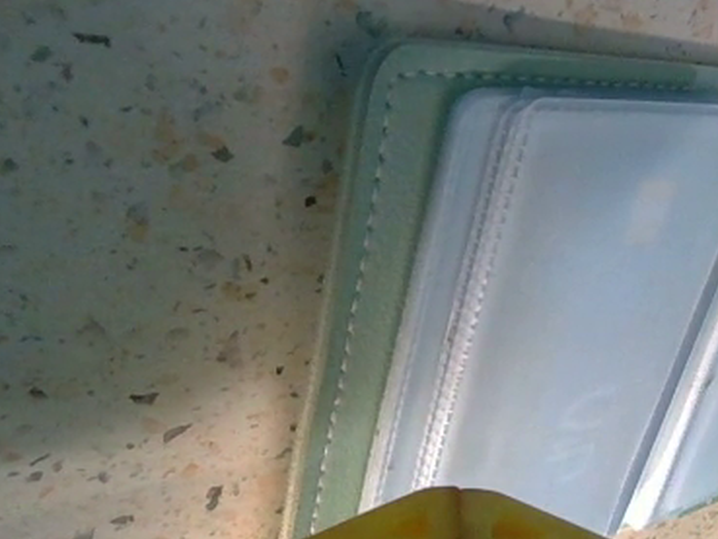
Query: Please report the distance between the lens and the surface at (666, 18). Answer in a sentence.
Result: Relative to the camera, the surface at (666, 18) sits at a depth of 10.5 centimetres.
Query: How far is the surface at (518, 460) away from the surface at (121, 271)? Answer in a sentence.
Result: distance from the surface at (518, 460) to the surface at (121, 271) is roughly 6.9 centimetres
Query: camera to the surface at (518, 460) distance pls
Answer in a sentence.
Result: In this image, the depth of the surface at (518, 460) is roughly 12.2 centimetres.
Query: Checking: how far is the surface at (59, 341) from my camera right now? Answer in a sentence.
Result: The z-distance from the camera to the surface at (59, 341) is 8.9 centimetres.
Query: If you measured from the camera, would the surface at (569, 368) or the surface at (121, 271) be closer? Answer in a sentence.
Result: Of the surface at (569, 368) and the surface at (121, 271), the lower depth value goes to the surface at (121, 271).
